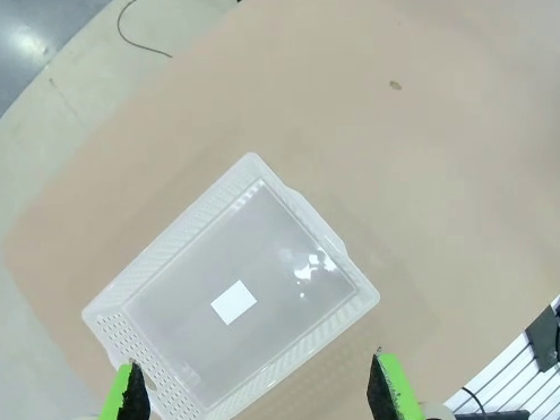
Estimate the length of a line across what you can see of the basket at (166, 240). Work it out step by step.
Real size ≈ 21.5 cm
Edge pixels: (163, 231), (290, 373)
Size in the image = sqrt((290 - 163)^2 + (373 - 231)^2) = 191 px
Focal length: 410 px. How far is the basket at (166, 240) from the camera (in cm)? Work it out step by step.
Depth = focal length * real size / size in the image = 410 * 21.5 / 191 = 46.2 cm
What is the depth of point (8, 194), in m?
1.576
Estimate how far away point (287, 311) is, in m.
0.506
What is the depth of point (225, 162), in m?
0.517
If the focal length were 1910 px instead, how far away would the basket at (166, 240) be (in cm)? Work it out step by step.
Depth = focal length * real size / size in the image = 1910 * 21.5 / 191 = 215.0 cm
